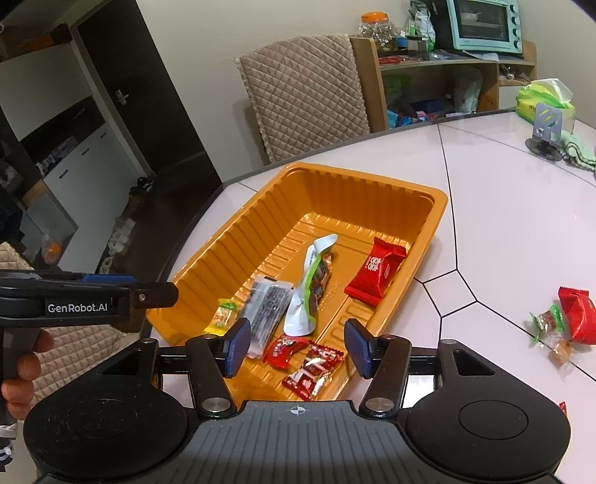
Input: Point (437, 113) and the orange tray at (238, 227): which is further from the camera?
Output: Point (437, 113) is more distant.
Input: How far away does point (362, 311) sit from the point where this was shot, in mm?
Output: The depth is 267 mm.
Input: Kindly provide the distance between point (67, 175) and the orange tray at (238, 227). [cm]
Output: It comes to 216.1 cm.
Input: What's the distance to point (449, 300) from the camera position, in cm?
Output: It's roughly 24.9 cm from the lens.
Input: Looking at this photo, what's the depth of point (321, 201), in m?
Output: I'd estimate 0.362 m.
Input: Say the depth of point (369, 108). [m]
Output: 0.949 m, roughly.
